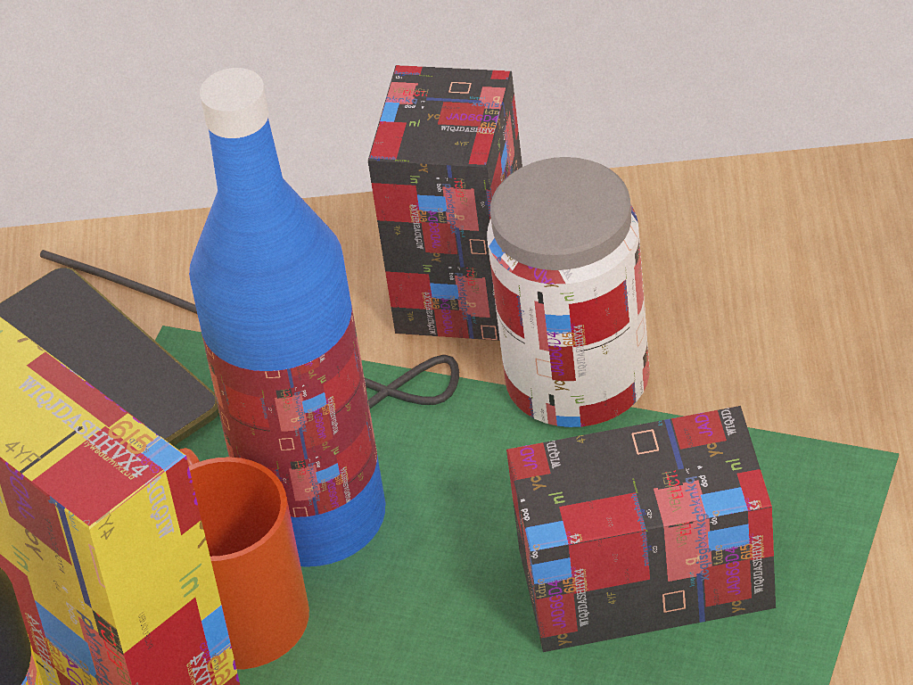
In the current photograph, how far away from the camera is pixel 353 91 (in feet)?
9.738

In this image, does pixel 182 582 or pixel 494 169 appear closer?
pixel 182 582

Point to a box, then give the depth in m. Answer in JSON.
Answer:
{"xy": [442, 194], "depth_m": 1.710}

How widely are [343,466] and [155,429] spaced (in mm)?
154

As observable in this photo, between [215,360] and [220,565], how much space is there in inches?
3.97

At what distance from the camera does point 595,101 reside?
292.7 cm

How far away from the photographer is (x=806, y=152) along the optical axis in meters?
1.867

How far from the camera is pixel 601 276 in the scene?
5.420 feet

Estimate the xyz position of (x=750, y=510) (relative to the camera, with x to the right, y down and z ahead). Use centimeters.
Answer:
(14.4, 8.2, 157.8)

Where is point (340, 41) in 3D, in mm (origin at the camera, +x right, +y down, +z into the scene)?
(-109, -282, 3018)

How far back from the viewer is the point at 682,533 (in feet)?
5.192

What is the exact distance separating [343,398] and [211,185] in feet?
4.286

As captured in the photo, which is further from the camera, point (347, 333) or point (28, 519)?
point (347, 333)

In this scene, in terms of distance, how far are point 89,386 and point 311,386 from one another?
5.32 inches

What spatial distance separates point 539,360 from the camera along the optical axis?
1696 mm

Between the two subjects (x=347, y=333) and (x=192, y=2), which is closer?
(x=347, y=333)

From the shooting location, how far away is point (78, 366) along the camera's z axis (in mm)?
1792

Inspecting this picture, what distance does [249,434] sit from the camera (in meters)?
1.619
